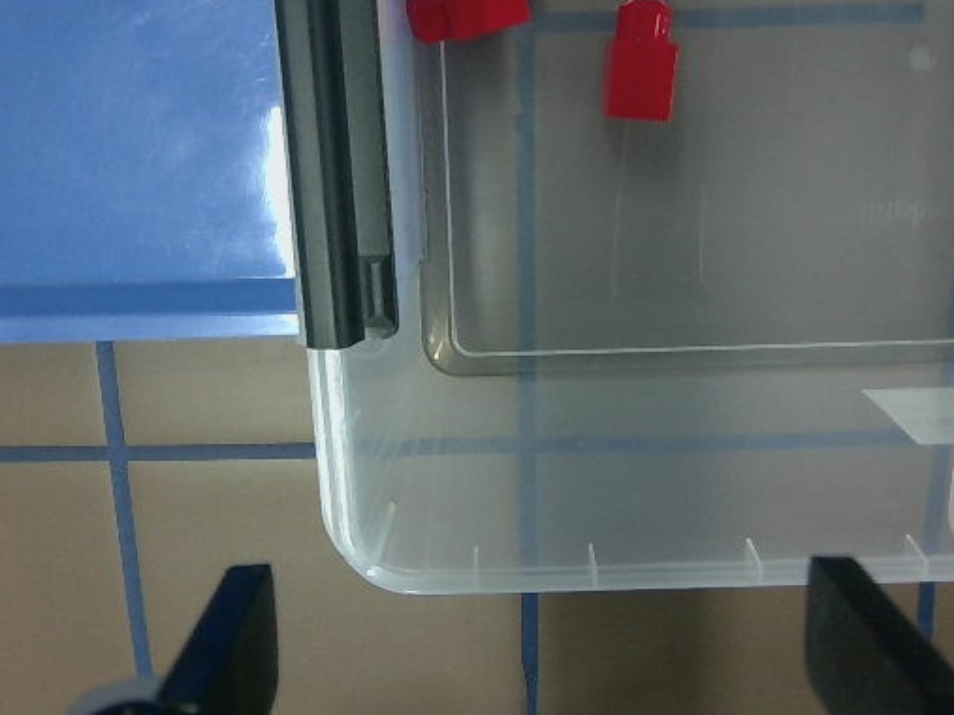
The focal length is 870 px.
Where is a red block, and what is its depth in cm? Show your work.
Location: (640, 79)
Opposite edges: (610, 55), (676, 63)
Size in the image = √((676 - 610)² + (63 - 55)²) = 66 px
True size ≈ 3.1 cm
Depth = focal length · true size / size in the image = 870 · 3.1 / 66 = 40.9 cm
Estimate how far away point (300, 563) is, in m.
0.524
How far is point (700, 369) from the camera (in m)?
0.491
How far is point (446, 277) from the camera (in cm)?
48.0
